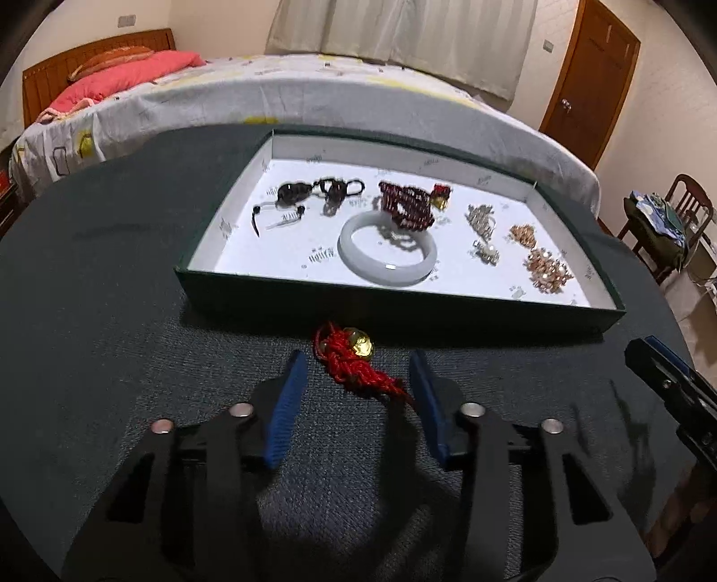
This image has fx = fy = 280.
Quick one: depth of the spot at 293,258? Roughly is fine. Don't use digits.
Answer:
Seventeen centimetres.
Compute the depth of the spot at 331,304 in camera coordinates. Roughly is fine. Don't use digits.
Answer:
Thirteen centimetres.
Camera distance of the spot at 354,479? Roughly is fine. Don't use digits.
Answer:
Ten centimetres.
